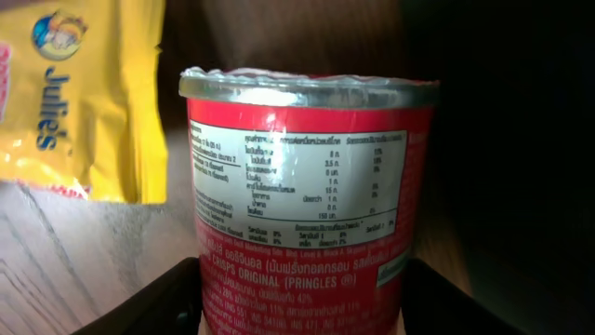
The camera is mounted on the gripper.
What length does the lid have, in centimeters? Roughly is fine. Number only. 6
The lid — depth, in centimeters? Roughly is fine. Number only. 6
